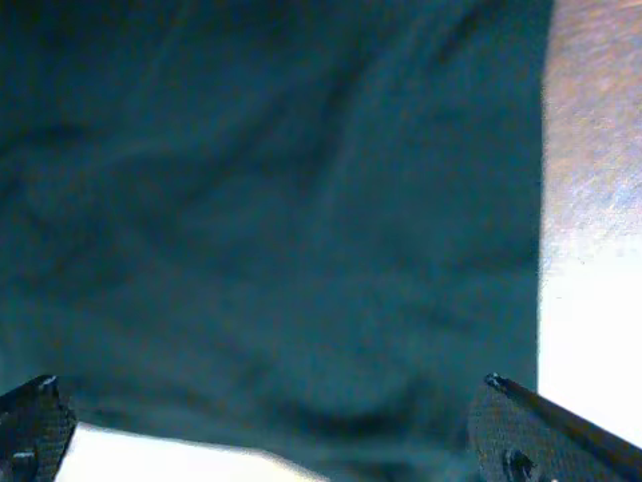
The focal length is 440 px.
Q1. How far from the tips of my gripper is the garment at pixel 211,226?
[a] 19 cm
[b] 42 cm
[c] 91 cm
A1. [a] 19 cm

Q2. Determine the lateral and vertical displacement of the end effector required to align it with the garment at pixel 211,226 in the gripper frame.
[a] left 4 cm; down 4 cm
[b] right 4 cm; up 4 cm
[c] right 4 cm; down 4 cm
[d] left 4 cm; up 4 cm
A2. [a] left 4 cm; down 4 cm

